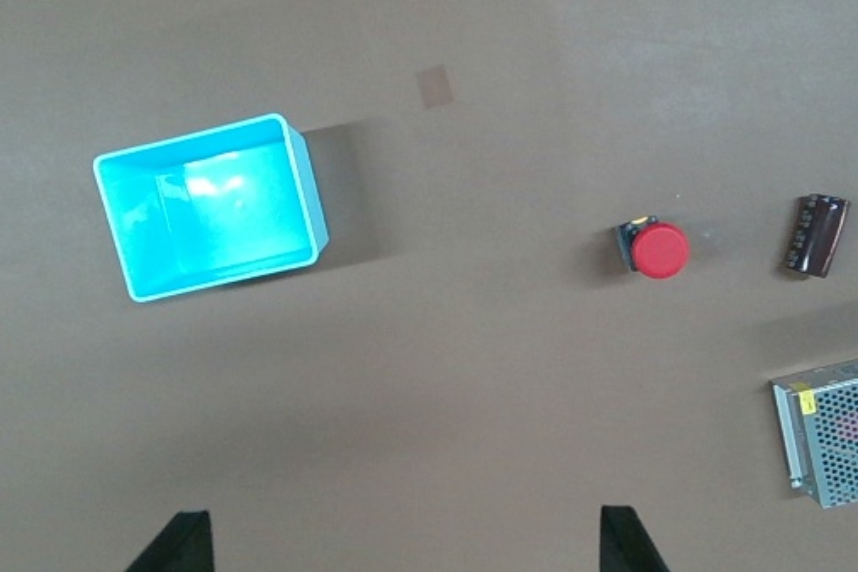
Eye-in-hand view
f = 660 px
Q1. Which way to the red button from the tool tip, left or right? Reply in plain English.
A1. Looks like right.

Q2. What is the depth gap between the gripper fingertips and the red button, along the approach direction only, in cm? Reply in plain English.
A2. That'd be 29.2 cm.

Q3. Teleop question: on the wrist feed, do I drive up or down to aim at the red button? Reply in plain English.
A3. Up.

